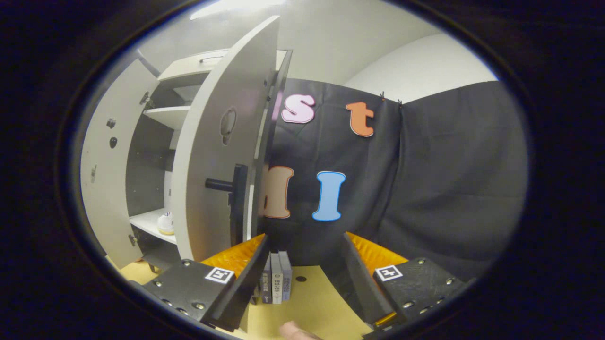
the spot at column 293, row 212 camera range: 78.8 cm
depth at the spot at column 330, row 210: 80.9 cm
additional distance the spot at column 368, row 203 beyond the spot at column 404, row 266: 75.6 cm
